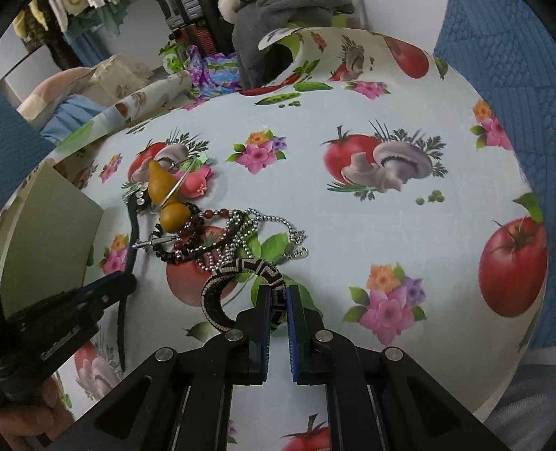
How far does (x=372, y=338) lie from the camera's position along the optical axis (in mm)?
125

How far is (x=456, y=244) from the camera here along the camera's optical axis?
12.4cm

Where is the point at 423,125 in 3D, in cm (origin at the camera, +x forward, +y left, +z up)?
(17.8, -14.6, 10.2)

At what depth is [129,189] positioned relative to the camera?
0.741 ft

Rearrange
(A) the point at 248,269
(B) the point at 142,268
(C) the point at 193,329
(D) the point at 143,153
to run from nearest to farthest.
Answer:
(A) the point at 248,269, (C) the point at 193,329, (B) the point at 142,268, (D) the point at 143,153

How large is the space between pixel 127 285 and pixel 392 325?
0.645ft

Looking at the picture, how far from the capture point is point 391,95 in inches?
8.47

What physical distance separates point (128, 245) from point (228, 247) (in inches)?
4.34

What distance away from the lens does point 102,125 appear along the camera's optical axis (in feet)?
1.045

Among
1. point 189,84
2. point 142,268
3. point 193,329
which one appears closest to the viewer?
point 193,329

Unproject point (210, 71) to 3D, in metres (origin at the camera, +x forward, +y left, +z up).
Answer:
(1.017, 0.377, 0.875)

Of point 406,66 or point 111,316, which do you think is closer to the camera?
point 111,316

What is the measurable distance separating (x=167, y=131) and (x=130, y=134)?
0.107 metres

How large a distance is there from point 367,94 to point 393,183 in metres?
0.133

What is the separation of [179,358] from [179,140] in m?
0.251

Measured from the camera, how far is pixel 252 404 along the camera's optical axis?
0.382 feet

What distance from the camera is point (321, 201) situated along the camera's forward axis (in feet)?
0.582

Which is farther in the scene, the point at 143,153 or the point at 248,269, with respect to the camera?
the point at 143,153

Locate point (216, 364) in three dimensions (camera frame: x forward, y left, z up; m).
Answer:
(0.061, 0.020, -0.045)

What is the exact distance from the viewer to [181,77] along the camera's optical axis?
1.684 ft

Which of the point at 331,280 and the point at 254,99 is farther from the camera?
the point at 254,99

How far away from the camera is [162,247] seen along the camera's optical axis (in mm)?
178

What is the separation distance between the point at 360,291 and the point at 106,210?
0.951ft
